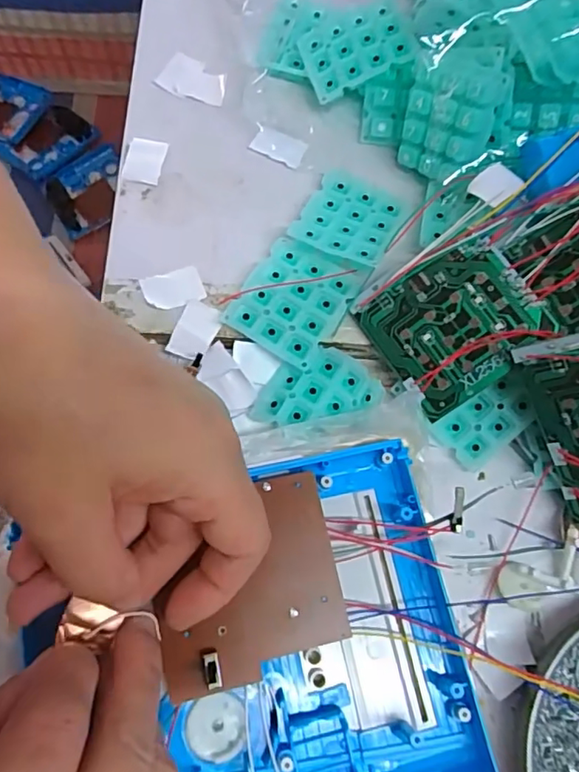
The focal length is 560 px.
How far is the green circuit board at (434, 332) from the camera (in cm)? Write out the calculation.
Opposite edges: (394, 372), (520, 275)
True size ≈ 7.7 cm
Size in pixels = √((520 − 394)² + (372 − 275)²) = 159 px
Distance = focal length × true size ÷ size in pixels = 560 × 7.7 ÷ 159 = 27.1 cm
